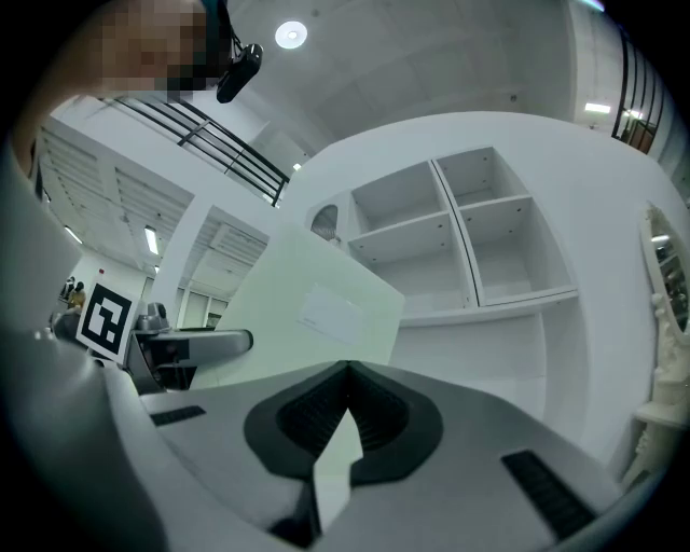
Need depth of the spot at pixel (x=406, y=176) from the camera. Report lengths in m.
0.660 m.
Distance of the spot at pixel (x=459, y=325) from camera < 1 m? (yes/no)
Yes.
